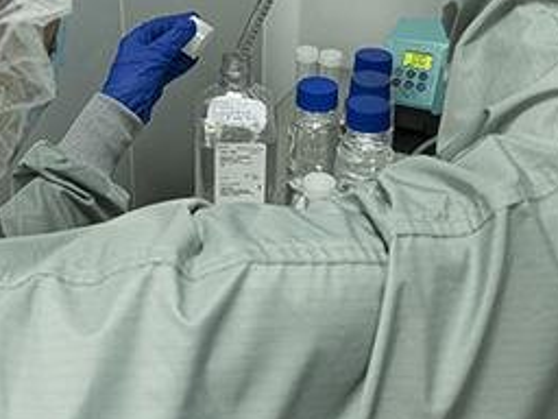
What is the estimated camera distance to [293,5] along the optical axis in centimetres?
155

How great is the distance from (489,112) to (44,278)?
1.35ft

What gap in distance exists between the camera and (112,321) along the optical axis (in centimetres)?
47

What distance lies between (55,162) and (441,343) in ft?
1.80

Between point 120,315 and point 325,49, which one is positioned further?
point 325,49

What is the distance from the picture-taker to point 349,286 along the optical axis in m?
0.52

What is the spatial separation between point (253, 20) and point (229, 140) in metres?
0.20

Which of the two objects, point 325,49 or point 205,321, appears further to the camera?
point 325,49

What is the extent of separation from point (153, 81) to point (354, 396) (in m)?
0.62

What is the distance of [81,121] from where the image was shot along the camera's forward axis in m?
1.02

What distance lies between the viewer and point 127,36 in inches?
43.7

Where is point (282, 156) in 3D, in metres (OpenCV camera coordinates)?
(0.00, -0.10, 1.36)

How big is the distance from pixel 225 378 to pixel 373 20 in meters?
1.12

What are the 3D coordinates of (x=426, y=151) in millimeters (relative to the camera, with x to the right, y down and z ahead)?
(216, -91, 1200)

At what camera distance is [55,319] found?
47 cm

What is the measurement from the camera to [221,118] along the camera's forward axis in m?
1.17

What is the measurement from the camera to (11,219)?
0.87 meters

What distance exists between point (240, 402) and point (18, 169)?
575 mm

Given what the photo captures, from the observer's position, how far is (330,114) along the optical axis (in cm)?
120

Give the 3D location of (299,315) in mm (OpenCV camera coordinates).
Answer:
(11, 63, 510)
